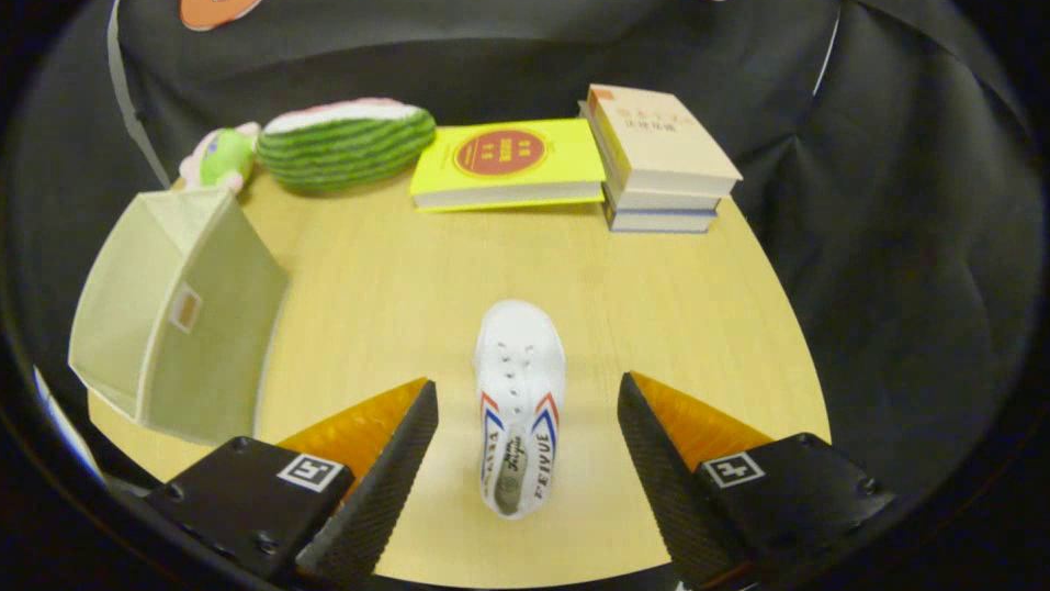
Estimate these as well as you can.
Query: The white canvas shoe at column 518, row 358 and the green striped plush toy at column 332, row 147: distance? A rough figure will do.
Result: 405 mm
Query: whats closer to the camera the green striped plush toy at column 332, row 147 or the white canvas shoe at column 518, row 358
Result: The white canvas shoe
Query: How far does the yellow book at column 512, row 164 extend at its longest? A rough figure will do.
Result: 275 mm
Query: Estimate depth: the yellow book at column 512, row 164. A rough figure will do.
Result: 501 mm
